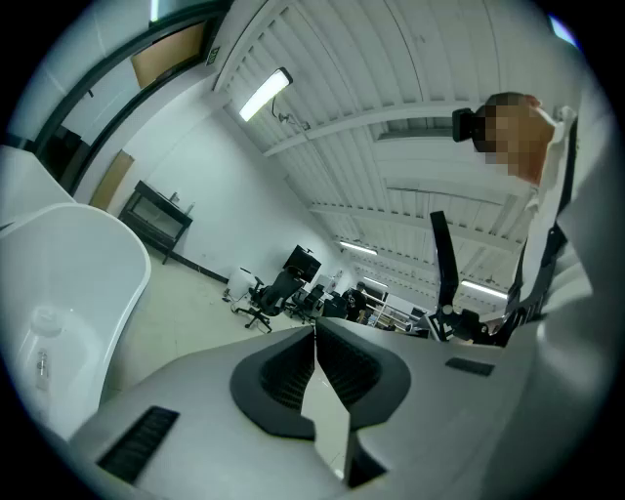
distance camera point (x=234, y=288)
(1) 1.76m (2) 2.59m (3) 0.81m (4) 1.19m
2
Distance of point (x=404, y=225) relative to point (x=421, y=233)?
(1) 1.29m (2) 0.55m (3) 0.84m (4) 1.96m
2
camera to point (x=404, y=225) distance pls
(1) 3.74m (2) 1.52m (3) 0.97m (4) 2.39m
4
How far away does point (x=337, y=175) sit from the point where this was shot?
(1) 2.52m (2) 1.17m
1
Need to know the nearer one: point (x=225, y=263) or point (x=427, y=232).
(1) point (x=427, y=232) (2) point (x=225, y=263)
1
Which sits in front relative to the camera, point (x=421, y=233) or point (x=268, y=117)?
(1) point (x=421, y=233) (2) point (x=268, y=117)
2
